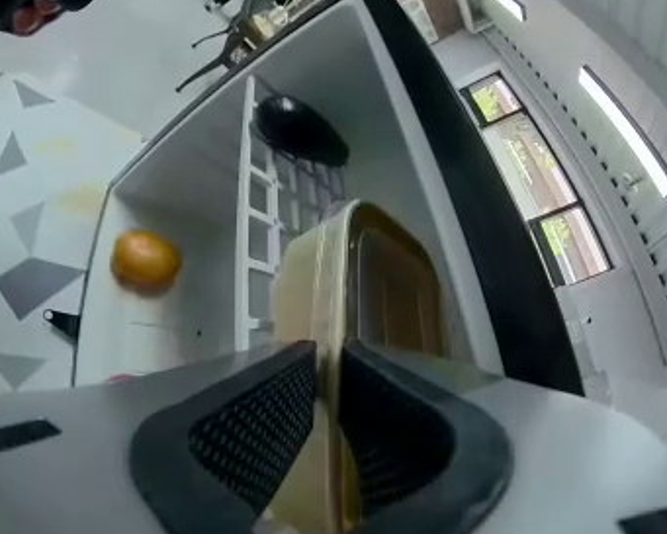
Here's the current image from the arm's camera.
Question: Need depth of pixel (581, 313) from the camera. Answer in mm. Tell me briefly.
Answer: The scene depth at pixel (581, 313) is 2787 mm.

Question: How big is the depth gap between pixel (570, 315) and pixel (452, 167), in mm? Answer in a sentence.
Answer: Relative to the camera, pixel (570, 315) is deeper than pixel (452, 167) by 2498 mm.

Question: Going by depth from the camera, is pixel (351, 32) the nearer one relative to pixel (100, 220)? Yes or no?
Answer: yes

